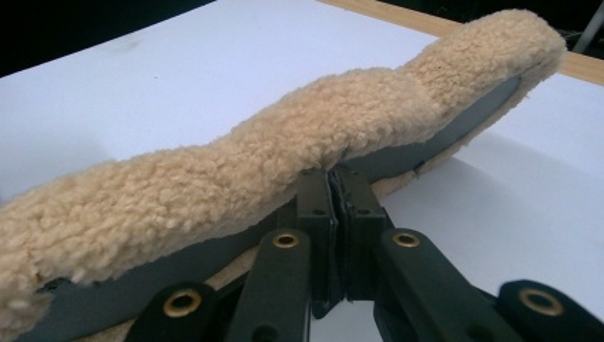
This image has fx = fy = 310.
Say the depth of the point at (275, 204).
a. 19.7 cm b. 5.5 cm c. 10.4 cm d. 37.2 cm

c

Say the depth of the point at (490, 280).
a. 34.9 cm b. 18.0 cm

b

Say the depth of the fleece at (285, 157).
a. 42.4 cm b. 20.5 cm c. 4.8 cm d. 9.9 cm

d

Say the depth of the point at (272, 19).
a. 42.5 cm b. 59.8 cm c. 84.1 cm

a

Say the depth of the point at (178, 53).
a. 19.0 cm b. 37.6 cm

b

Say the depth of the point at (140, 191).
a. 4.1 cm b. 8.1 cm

b

